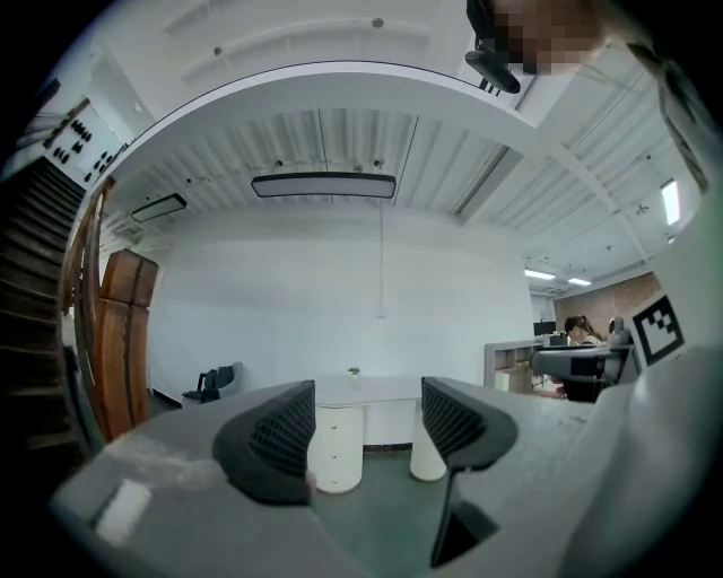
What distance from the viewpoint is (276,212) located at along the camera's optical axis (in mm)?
1669

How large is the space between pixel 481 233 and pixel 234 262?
283.7 cm

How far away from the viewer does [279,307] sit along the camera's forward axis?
1441 mm

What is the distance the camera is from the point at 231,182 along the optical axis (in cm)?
131.9

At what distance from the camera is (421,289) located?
5.171 feet

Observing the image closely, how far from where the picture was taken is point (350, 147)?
1111 millimetres

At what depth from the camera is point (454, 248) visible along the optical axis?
171.3 centimetres

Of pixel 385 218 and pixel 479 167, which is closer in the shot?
pixel 479 167

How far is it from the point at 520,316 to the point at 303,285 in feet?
7.896

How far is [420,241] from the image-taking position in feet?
5.572

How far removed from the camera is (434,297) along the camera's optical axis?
5.139ft

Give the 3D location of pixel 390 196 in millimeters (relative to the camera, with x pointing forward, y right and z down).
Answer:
(1245, 185, -761)

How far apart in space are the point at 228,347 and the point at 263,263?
87.9 centimetres

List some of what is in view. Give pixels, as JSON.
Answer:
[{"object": "black chair", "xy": [215, 384]}]

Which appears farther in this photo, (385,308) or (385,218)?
(385,218)

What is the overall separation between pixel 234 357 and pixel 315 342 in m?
0.819

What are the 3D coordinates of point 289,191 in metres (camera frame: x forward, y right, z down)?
(1.172, -0.613, -0.806)
